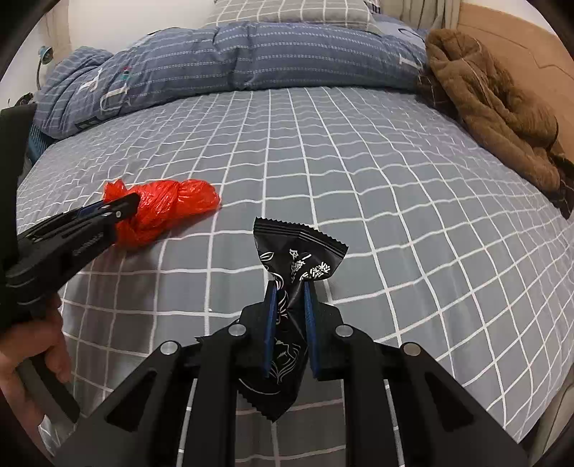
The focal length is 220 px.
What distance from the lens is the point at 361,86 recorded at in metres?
0.563

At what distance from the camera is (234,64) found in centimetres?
45.0

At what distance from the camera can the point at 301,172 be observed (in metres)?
0.256

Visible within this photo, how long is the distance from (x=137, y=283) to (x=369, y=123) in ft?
1.453

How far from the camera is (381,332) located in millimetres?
146

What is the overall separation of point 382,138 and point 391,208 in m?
0.179

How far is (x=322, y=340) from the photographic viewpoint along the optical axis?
69mm

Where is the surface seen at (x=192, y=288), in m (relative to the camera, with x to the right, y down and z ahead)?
(-0.081, 0.044, 0.163)

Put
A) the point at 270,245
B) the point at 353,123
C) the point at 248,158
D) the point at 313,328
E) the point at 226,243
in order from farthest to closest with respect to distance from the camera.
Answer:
1. the point at 353,123
2. the point at 248,158
3. the point at 226,243
4. the point at 270,245
5. the point at 313,328

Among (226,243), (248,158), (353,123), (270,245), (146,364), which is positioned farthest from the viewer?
(353,123)

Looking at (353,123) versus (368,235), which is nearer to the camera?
(368,235)

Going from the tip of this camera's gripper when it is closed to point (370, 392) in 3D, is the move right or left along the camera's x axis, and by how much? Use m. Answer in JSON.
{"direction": "right", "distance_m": 0.019}

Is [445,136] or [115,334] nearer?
[115,334]

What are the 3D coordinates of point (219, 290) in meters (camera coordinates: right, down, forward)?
(-0.058, 0.044, 0.164)

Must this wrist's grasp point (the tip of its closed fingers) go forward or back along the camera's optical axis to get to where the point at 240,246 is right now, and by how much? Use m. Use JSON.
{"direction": "forward", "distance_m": 0.060}

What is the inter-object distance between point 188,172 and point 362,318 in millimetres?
264

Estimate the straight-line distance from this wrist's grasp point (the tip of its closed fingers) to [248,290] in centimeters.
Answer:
5.1

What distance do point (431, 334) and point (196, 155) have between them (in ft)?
1.174

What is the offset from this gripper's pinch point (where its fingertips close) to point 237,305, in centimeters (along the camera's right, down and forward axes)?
(-4.3, 1.7, 2.9)

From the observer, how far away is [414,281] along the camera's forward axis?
6.69 inches

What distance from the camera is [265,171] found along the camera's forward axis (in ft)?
0.848

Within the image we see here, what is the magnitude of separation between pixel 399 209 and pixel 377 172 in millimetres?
66

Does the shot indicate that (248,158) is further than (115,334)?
Yes

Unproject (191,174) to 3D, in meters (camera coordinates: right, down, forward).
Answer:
(-0.133, -0.078, 0.261)

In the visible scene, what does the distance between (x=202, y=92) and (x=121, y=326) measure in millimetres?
627

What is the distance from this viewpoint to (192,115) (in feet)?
1.387

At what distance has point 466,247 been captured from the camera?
18.4cm
